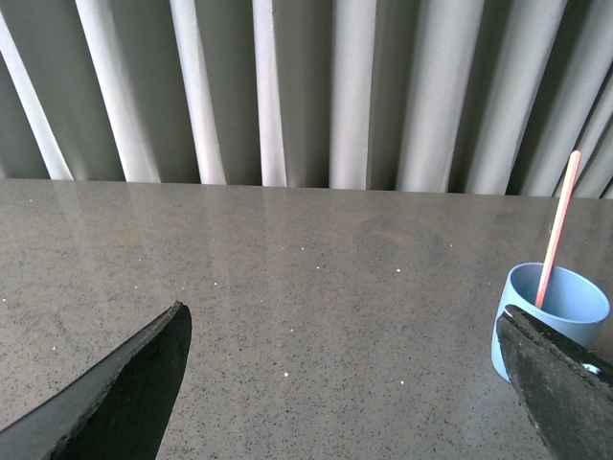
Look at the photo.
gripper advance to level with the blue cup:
19.0 cm.
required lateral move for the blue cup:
Right.
